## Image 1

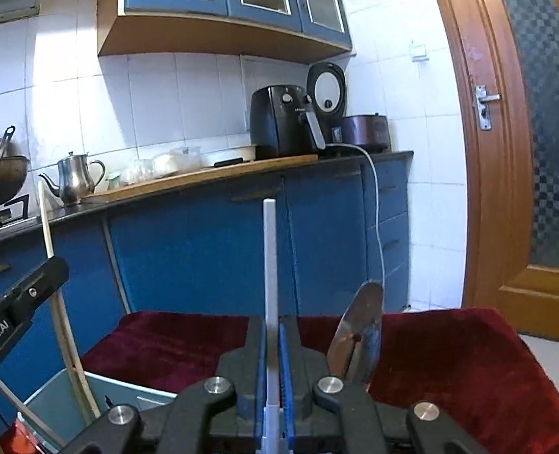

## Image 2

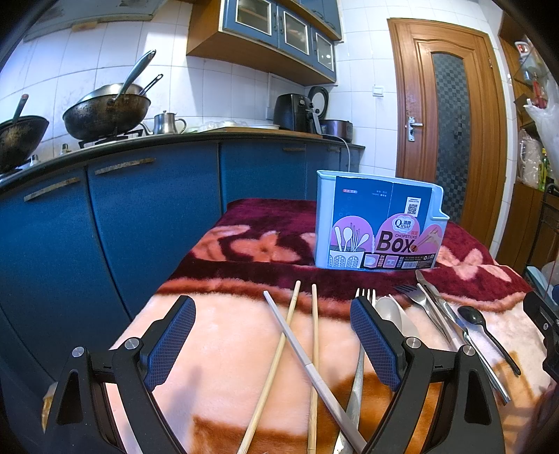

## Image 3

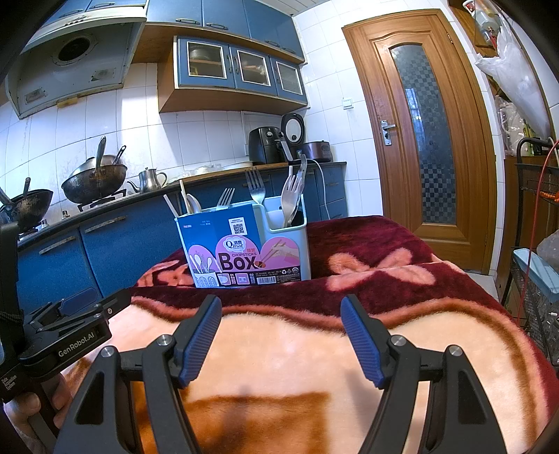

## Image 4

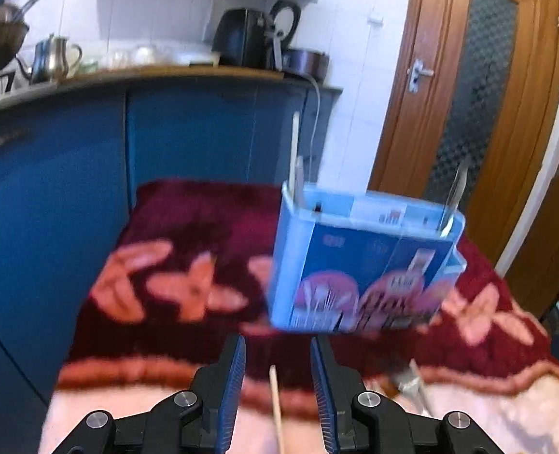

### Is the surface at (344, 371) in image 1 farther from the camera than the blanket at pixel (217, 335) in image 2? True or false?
false

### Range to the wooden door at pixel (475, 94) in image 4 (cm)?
112.7 cm

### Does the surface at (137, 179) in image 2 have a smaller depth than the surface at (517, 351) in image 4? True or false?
false

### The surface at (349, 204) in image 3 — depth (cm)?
159.0 cm

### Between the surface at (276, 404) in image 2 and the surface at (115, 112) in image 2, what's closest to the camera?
the surface at (276, 404) in image 2

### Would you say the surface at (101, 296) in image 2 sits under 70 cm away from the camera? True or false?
true

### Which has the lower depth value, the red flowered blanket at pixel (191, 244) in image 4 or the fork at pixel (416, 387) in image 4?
the fork

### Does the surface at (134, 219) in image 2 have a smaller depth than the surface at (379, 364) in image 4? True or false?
false

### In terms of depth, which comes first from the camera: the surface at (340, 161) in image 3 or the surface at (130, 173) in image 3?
the surface at (130, 173) in image 3

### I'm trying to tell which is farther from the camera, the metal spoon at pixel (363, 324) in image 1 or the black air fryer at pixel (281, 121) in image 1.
the black air fryer

